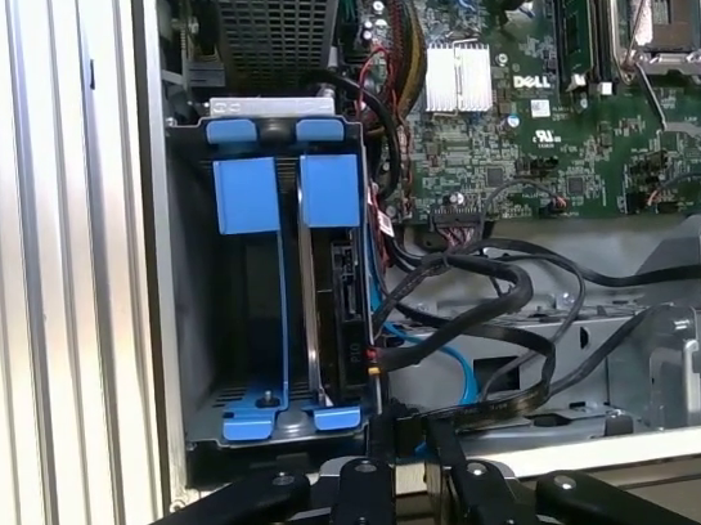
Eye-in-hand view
From the camera, how far is the spot at pixel 278,3?
21.6 centimeters

The spot at pixel 414,146 is further than the spot at pixel 223,417 by how much?
14.2 centimeters

Along the viewing direction, how far away is the spot at pixel 507,182?
33.5 centimeters

How far is the spot at pixel 223,417 away from the spot at pixel 229,193?
8.2 centimeters

